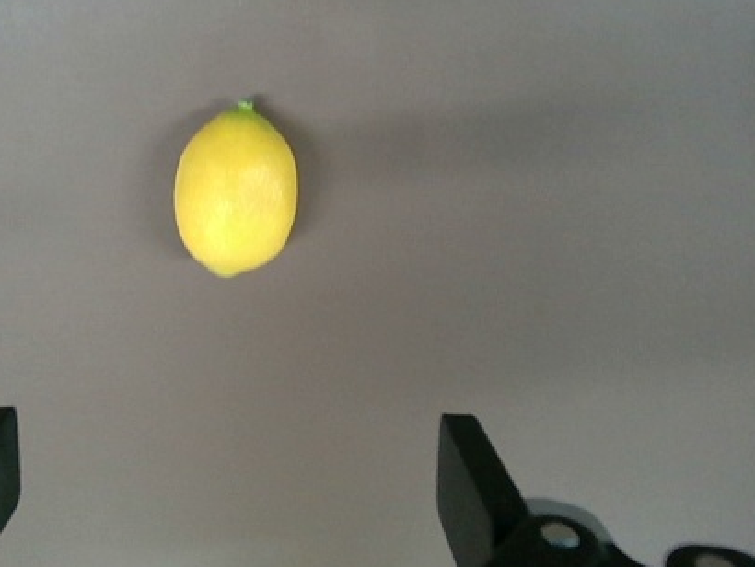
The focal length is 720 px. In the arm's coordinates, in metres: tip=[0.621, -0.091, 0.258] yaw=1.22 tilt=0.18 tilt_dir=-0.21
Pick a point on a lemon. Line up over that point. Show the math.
Lemon: pixel (238, 170)
Going straight down, the gripper lands at: (241, 207)
Gap right in the picture ≈ -0.001 m
Gap up in the picture ≈ 0.018 m
Picture right, in the arm's axes = (cos(yaw), sin(yaw)) = (cos(1.22), sin(1.22)) = (0.344, 0.939)
Picture up, in the arm's axes = (-sin(yaw), cos(yaw)) = (-0.939, 0.344)
Move = gap right * picture right + gap up * picture up = -0.001 * (0.344, 0.939) + 0.018 * (-0.939, 0.344) = (-0.017, 0.005) m
Goal = tip + move = (0.621, -0.091) + (-0.017, 0.005) = (0.604, -0.086) m
Distance to move = sqrt((-0.017)^2 + 0.005^2) = 0.018 m
Lined up already (within 0.02 m)? 0.018 < 0.02, so yes
